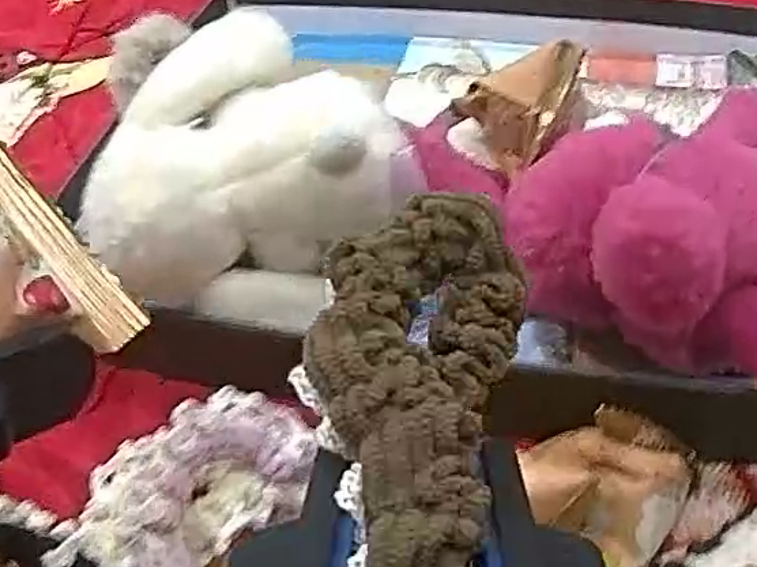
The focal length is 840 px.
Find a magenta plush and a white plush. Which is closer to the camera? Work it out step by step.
Magenta plush: pixel (643, 235), depth ≈ 18.4 cm
White plush: pixel (226, 162), depth ≈ 24.4 cm
Depths: 18.4 < 24.4
Closer: magenta plush
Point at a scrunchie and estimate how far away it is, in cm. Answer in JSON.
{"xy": [400, 401], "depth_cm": 11.0}
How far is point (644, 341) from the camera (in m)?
0.225
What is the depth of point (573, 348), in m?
0.242
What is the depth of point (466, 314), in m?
0.123
